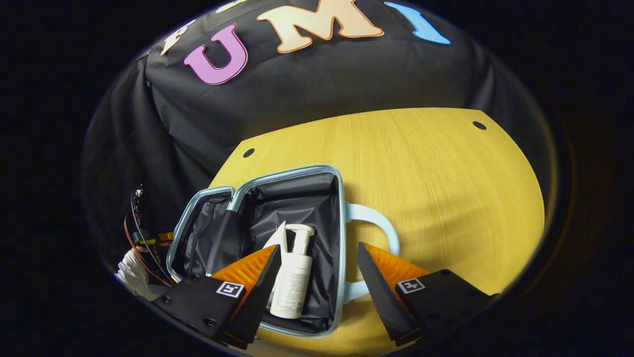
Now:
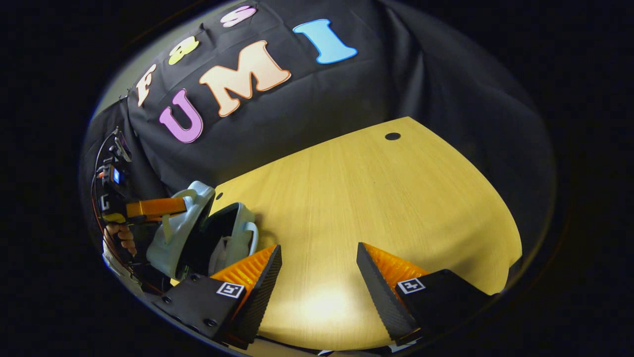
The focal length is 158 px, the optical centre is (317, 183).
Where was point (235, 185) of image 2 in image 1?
[275, 140]
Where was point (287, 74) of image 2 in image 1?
[380, 31]
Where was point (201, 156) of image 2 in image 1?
[231, 101]
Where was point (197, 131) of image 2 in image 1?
[235, 69]
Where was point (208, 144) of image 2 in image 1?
[246, 86]
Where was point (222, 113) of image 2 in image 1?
[282, 49]
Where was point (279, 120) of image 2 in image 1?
[360, 71]
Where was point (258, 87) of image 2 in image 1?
[342, 32]
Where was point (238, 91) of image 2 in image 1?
[313, 31]
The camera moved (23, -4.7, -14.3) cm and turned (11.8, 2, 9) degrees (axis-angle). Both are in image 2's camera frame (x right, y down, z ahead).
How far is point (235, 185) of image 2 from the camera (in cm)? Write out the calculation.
Same point in image 1: (275, 140)
Lens distortion: too large to triangulate
Depth ≈ 71.3 cm
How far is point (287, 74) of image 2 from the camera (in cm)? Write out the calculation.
Same point in image 1: (380, 31)
Lens distortion: too large to triangulate
Depth ≈ 47.5 cm
